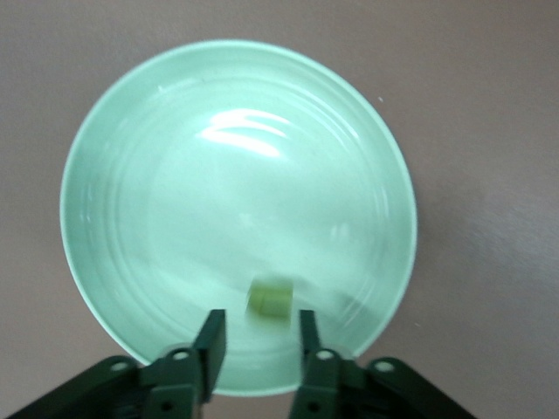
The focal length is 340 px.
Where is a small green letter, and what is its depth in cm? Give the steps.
Pixel: (269, 301)
Opposite edges: (249, 296), (292, 301)
Apparent size = √((292 − 249)² + (301 − 296)²) = 43 px
Physical size ≈ 2.6 cm
Depth = focal length × physical size / apparent size = 340 × 2.6 / 43 = 20.6 cm
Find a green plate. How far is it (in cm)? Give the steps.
Pixel: (131, 157)
Opposite edges: (83, 297), (392, 136)
Apparent size = √((392 − 83)² + (297 − 136)²) = 348 px
Physical size ≈ 19.7 cm
Depth = focal length × physical size / apparent size = 340 × 19.7 / 348 = 19.2 cm
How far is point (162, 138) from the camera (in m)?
0.20
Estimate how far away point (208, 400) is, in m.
0.13
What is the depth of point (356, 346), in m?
0.19
